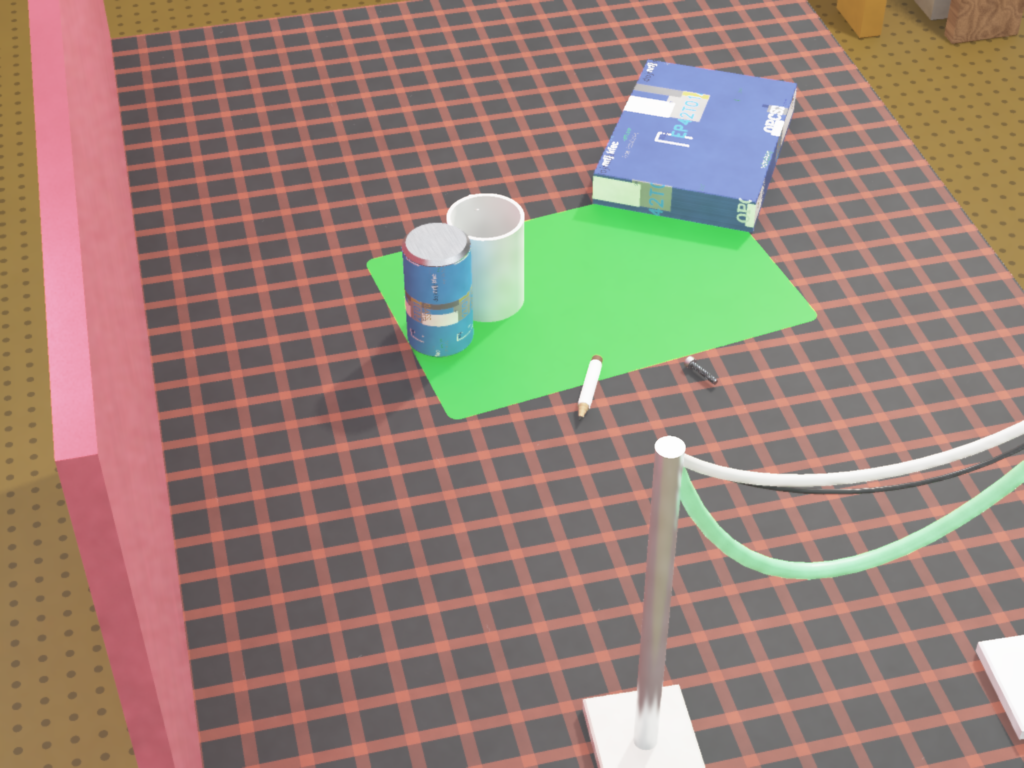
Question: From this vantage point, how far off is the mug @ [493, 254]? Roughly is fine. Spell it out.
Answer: Five feet.

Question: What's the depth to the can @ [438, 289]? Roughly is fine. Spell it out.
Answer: Five feet.

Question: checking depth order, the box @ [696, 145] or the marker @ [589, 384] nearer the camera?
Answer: The marker.

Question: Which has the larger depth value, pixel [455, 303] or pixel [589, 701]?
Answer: Pixel [455, 303].

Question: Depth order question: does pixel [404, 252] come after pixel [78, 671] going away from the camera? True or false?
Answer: False.

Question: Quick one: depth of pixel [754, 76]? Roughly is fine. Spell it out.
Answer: Seven feet.

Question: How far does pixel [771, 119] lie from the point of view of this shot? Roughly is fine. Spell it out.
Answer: Six feet.

